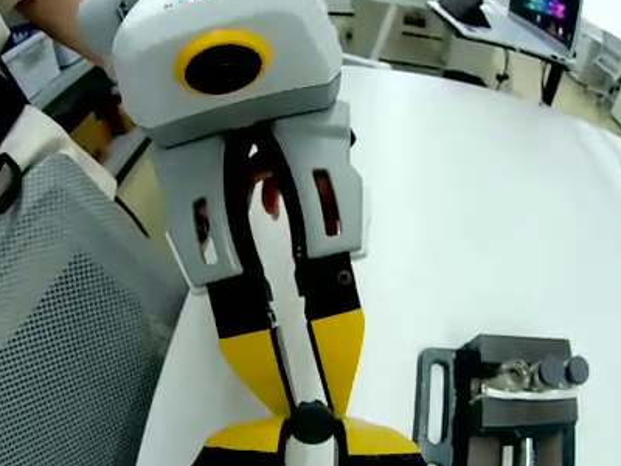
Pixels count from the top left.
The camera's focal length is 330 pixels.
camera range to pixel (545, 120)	0.461 m
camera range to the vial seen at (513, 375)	0.157 m
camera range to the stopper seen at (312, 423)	0.113 m
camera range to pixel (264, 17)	0.074 m
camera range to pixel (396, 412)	0.189 m
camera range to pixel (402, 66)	2.401 m
